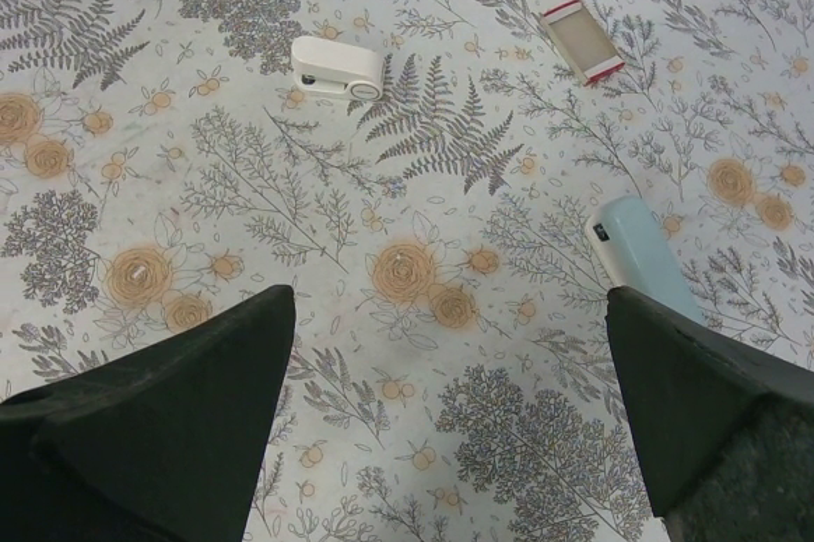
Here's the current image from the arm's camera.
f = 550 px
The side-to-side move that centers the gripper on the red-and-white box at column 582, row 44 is 10 centimeters to the right.
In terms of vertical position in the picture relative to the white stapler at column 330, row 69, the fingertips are further down.
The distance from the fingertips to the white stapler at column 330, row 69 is 27 centimeters.
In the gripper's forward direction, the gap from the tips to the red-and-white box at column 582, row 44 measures 32 centimeters.
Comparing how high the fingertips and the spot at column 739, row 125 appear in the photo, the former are lower.
